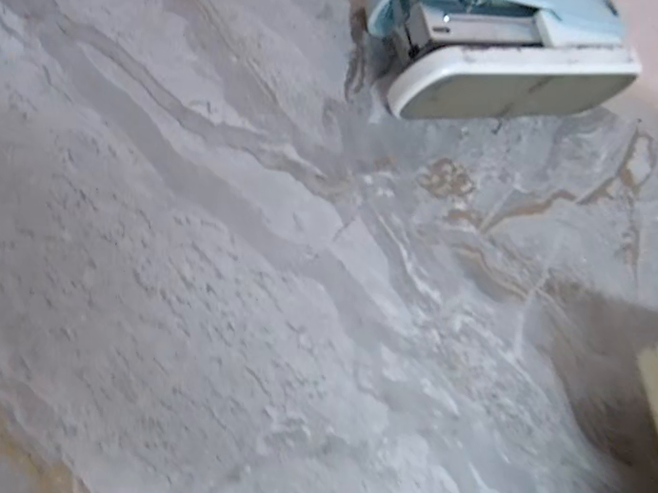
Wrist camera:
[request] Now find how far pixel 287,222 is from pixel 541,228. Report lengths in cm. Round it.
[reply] 11cm
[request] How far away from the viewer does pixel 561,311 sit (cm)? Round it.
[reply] 27cm
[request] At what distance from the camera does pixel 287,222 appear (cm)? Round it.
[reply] 22cm
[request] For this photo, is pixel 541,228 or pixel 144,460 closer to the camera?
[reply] Pixel 144,460
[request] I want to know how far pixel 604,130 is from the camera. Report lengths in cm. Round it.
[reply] 32cm
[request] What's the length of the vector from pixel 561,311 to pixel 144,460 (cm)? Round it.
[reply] 17cm
